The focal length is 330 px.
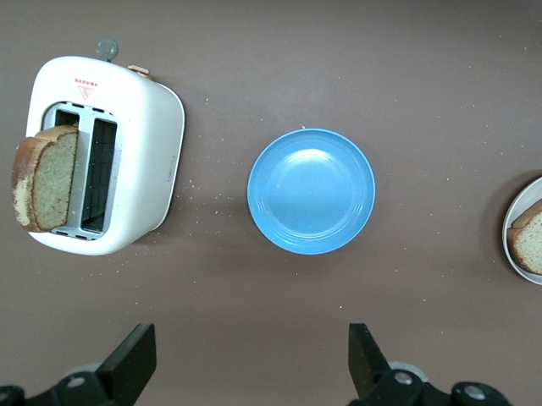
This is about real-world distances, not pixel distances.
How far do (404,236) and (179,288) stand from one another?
1.284ft

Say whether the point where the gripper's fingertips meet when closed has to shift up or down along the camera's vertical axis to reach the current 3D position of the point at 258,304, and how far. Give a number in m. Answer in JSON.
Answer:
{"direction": "down", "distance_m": 0.108}

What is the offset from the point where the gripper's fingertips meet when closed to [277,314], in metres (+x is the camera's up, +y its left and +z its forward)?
(-0.126, -0.016, 0.409)

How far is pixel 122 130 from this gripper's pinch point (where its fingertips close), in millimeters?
286

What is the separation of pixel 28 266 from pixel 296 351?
48.4 cm

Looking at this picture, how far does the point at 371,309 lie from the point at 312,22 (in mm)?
481

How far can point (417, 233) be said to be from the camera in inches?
21.72

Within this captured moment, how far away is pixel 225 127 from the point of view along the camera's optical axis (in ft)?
1.685

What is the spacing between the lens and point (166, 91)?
0.446 metres

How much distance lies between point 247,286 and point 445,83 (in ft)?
1.501

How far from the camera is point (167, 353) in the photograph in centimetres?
58.3

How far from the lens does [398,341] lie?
23.13 inches

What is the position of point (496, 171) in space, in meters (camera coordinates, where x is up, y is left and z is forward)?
(0.058, -0.367, 0.536)

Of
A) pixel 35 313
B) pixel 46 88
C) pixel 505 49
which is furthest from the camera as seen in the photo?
pixel 35 313

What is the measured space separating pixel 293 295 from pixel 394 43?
43.6 cm

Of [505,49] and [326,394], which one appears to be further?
[326,394]

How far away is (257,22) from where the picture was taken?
19.17 inches

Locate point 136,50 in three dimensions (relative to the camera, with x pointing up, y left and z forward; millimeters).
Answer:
(236, 206, 490)

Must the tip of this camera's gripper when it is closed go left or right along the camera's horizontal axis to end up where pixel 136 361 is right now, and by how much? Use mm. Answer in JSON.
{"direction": "left", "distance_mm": 45}

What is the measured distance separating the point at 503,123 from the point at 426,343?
1.308 ft

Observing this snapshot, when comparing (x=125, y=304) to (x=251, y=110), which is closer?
(x=251, y=110)

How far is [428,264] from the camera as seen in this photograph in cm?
56.2

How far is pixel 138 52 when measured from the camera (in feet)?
1.609

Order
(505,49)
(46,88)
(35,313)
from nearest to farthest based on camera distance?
(46,88) → (505,49) → (35,313)

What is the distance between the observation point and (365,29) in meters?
0.492

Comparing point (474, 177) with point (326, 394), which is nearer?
point (474, 177)

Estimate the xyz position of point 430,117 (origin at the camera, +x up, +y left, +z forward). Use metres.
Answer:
(0.142, -0.249, 0.518)
